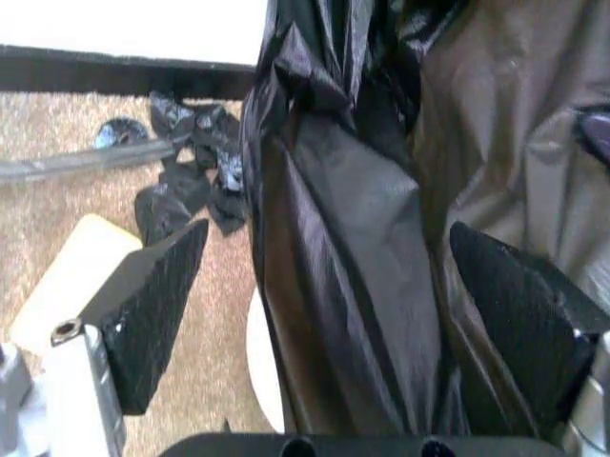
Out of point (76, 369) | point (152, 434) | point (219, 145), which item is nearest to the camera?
point (76, 369)

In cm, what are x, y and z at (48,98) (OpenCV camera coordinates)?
(-30.9, -11.7, 37.4)

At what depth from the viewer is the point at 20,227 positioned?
32.6cm

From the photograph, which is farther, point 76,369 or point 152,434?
point 152,434

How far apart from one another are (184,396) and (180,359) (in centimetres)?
3.1

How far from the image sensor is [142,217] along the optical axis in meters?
0.37

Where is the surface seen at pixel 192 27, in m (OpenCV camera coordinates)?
(-0.134, -0.181, 0.372)

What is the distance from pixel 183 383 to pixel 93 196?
0.642 ft

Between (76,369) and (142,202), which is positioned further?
(142,202)

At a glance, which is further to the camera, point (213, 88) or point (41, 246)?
point (213, 88)

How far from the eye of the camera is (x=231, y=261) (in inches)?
16.07

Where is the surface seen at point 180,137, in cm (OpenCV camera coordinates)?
(-16.9, -9.3, 42.7)

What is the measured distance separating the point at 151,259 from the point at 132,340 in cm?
2.0

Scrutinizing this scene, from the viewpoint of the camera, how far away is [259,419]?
0.36 m

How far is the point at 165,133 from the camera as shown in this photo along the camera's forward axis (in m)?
0.42

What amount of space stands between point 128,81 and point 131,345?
0.41m

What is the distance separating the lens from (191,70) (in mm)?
418

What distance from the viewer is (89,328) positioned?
2.61 inches

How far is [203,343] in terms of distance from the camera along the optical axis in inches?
14.37

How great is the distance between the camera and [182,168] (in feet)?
1.37

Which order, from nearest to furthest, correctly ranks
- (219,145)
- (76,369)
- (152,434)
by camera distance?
(76,369)
(152,434)
(219,145)

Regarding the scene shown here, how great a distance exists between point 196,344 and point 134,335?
1.017ft

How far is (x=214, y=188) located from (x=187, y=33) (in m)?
0.15
